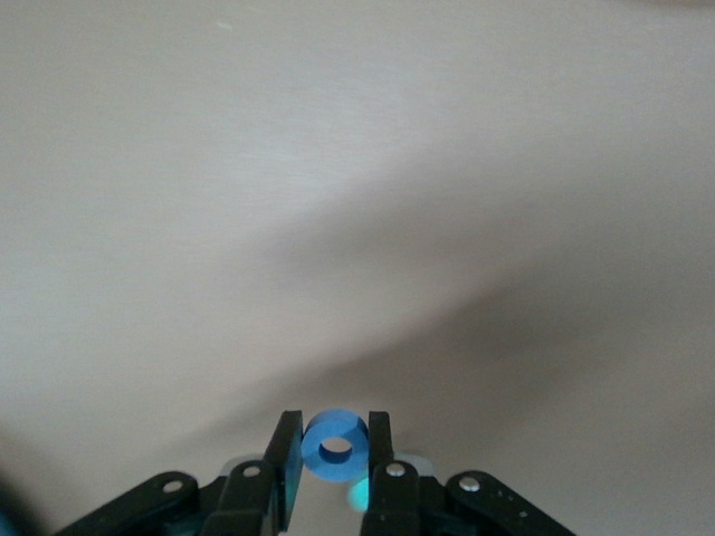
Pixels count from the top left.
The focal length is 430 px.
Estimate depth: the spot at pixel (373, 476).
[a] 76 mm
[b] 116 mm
b
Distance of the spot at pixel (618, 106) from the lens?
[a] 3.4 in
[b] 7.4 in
b
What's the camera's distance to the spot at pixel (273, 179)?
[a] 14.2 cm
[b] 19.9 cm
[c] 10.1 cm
b
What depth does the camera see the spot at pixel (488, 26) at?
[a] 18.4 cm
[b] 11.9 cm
a
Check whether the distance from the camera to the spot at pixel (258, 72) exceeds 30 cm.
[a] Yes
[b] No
b
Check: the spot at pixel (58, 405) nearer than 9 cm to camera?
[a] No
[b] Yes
a
